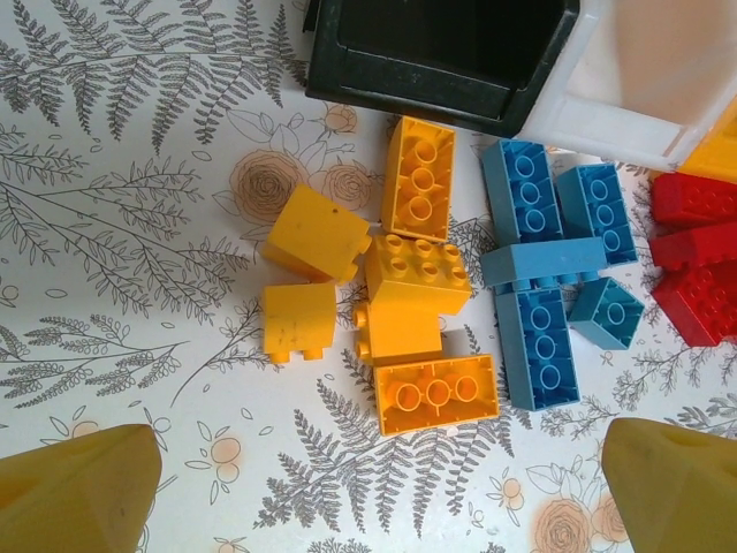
Q: What depth would a depth sensor at the camera report for the orange-yellow brick at (428, 394) in inches? Leave out the unit.
A: 9
Q: Looking at this photo, what's the depth of the white container in inches? Leave out the unit.
A: 12
Q: Can you measure the white container at (640, 83) to the orange-yellow brick at (428, 394) in inches? Leave out the unit.
A: 11
